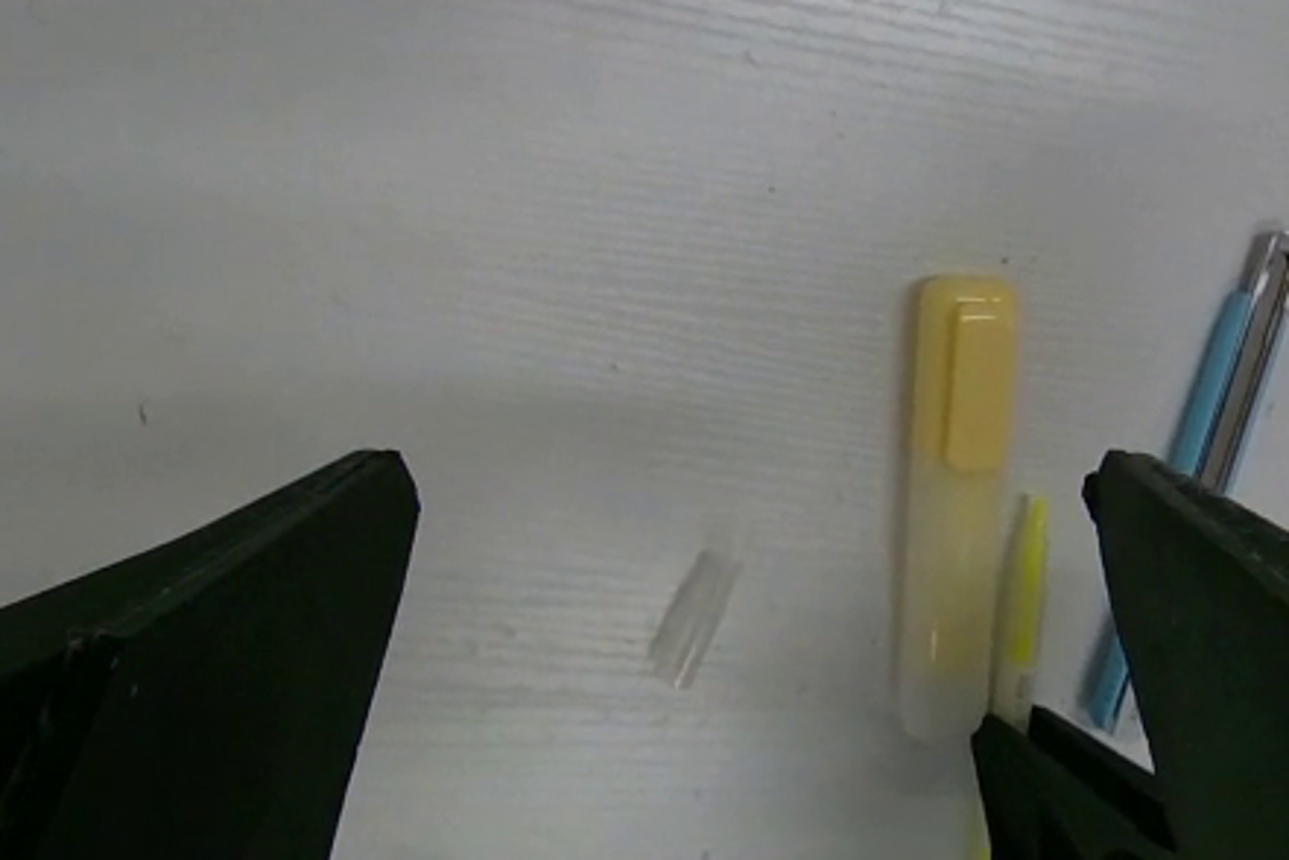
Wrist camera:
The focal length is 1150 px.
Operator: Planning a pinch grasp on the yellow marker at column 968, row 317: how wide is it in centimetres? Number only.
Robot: 2.3
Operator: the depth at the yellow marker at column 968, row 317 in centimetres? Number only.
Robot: 26.4
